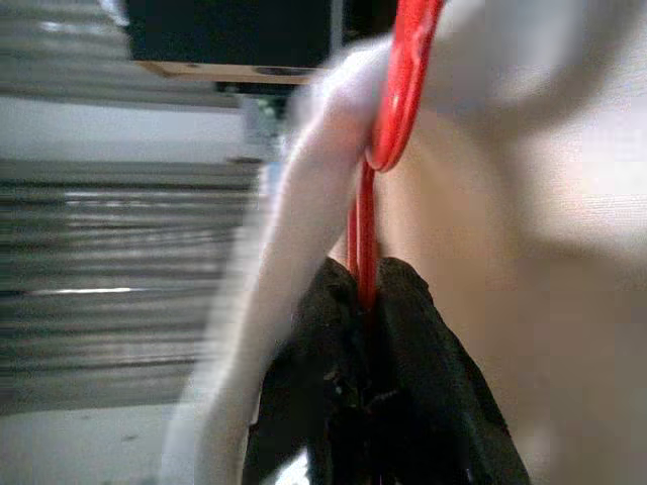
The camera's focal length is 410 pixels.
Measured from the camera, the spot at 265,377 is 7 centimetres away.
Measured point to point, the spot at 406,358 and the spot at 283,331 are 2 centimetres apart.
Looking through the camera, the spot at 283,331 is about 7 centimetres away.
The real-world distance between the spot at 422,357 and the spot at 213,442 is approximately 4 centimetres.
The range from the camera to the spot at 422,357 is 6 centimetres.
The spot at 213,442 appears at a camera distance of 7 centimetres.
